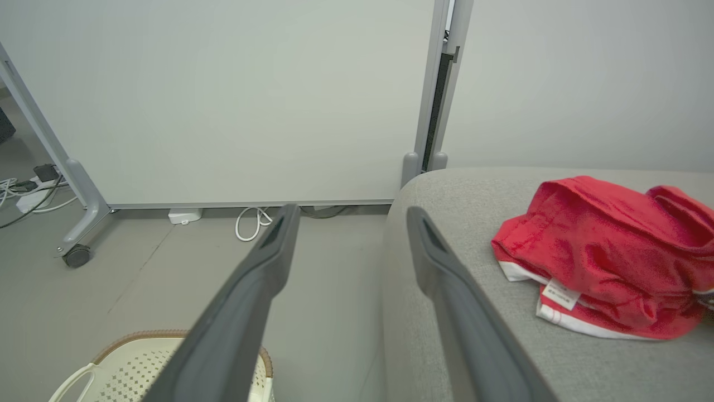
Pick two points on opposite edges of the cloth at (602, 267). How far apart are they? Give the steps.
Physical span: about 13.2 cm
Edges: (594, 335), (613, 184)
Apparent span = sqrt((613 - 594)^2 + (335 - 184)^2) = 152 px
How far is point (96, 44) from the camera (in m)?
0.558
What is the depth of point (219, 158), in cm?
73.8
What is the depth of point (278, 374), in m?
0.526
